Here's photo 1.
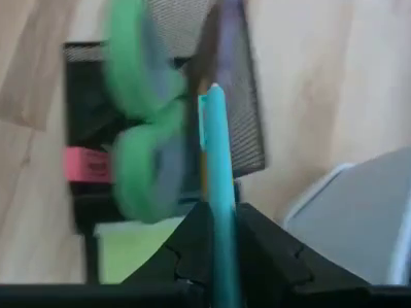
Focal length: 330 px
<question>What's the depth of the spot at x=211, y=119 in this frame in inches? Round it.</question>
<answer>5in</answer>
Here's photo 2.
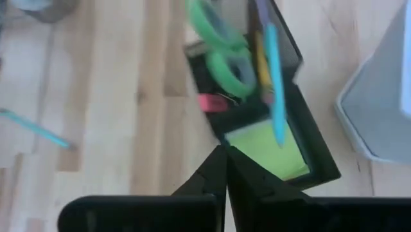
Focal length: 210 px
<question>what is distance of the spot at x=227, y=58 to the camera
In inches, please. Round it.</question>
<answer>6in</answer>
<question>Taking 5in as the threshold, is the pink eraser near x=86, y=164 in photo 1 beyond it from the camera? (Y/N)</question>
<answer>Y</answer>
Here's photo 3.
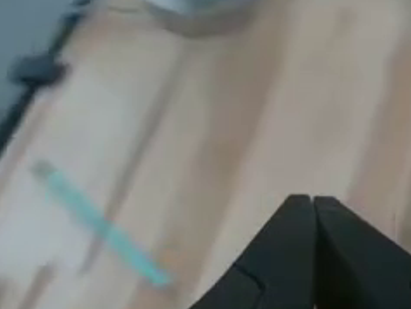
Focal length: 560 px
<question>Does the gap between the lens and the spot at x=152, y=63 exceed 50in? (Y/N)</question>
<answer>N</answer>
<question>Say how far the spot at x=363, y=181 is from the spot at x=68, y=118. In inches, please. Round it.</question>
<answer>11in</answer>
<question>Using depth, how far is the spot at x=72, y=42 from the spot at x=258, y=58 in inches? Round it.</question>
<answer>8in</answer>
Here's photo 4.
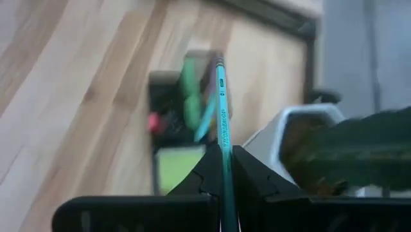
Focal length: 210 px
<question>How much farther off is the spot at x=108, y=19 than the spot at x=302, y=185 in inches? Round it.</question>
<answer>5in</answer>
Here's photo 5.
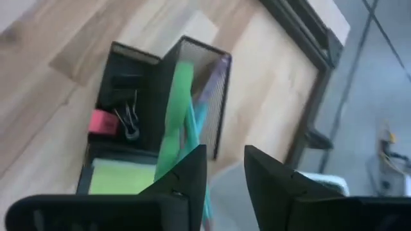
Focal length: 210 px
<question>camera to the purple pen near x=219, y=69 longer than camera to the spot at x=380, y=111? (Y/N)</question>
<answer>N</answer>
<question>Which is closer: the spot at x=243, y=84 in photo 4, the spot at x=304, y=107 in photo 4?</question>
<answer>the spot at x=304, y=107 in photo 4</answer>
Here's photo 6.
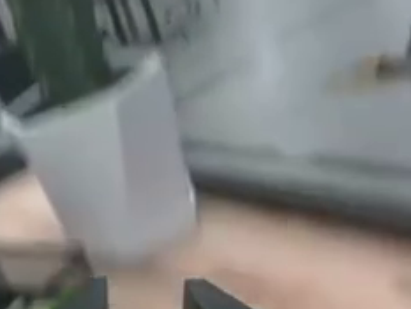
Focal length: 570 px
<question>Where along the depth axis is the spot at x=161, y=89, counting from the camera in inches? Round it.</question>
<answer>18in</answer>
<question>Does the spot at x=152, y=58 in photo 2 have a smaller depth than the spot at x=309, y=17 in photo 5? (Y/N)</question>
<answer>Y</answer>
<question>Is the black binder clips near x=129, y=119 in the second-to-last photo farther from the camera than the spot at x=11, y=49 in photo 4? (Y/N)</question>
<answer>N</answer>
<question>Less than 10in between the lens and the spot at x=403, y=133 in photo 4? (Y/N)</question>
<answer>Y</answer>
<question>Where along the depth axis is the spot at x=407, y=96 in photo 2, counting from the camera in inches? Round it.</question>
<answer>5in</answer>
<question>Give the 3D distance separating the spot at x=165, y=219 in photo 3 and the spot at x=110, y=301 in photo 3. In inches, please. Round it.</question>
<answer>3in</answer>
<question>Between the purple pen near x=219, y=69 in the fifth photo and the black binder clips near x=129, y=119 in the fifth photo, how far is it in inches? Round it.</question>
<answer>5in</answer>
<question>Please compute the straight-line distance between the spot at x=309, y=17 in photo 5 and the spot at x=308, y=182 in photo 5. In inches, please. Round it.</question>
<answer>17in</answer>
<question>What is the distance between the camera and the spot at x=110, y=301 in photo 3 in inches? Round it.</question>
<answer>17in</answer>
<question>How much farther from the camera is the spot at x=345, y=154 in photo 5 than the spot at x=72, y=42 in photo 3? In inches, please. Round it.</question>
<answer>58in</answer>
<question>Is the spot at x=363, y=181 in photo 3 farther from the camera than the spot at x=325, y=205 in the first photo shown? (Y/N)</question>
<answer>Y</answer>
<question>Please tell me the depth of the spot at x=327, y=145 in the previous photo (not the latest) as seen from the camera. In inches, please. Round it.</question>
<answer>15in</answer>
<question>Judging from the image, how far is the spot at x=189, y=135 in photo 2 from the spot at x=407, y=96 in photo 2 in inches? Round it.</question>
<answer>9in</answer>
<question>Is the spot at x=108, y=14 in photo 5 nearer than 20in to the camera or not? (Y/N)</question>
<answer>Y</answer>
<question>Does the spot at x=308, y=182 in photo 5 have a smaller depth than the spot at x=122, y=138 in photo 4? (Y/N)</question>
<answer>Y</answer>
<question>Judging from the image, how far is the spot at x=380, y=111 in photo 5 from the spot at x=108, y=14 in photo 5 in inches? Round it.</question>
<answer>124in</answer>
